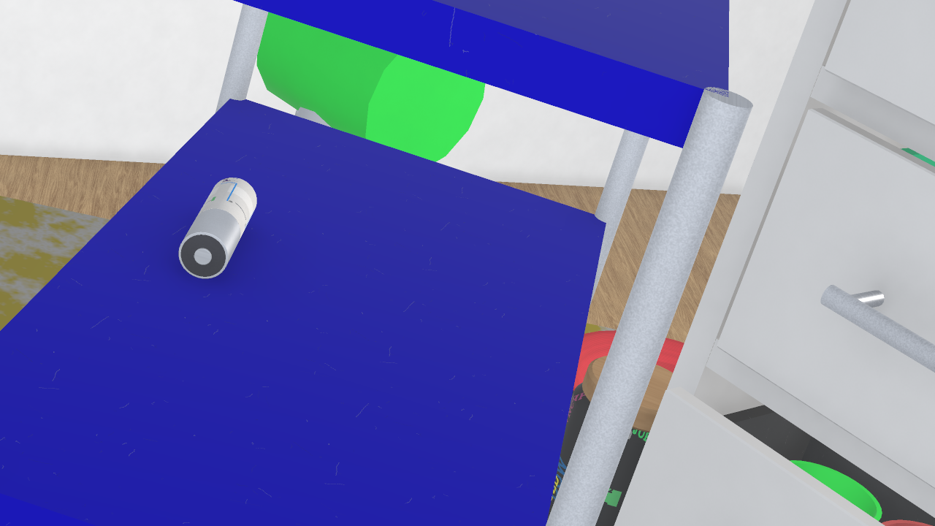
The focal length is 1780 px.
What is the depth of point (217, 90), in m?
3.644
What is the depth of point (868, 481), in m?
1.030
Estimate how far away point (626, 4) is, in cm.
55.3
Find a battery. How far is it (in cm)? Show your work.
Pixel: (218, 228)
Opposite edges: (196, 216), (239, 238)
Span in the image = √((239 − 196)² + (238 − 216)²) = 48 px
Real span ≈ 2.0 cm
Depth = focal length × real span / span in the image = 1780 × 2.0 / 48 = 74.2 cm
